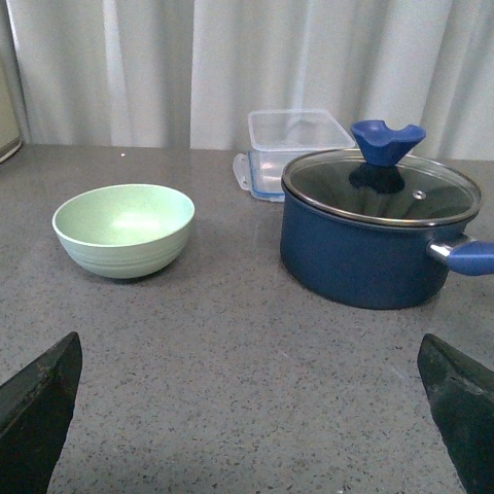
sideways move to the green bowl at 124,230:
0.101 m to the left.
